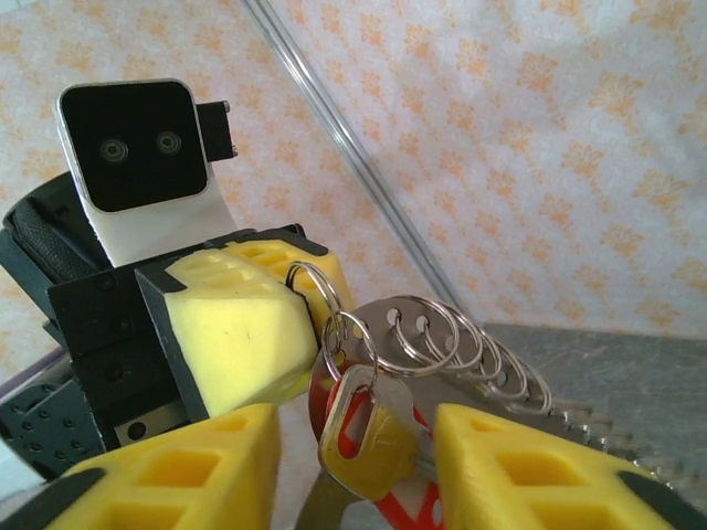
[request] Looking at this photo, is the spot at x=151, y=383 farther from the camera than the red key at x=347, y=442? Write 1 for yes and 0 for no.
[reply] 1
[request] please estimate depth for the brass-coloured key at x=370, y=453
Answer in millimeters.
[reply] It's about 90 mm away.
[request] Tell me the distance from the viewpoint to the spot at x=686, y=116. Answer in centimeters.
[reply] Depth: 43.3 cm.
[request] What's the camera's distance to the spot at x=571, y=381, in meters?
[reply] It's roughly 0.637 m from the lens.
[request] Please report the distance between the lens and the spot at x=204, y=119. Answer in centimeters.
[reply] It's roughly 16.6 cm from the lens.
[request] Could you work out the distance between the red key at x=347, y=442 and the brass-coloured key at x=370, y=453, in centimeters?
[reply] approx 0.6 cm
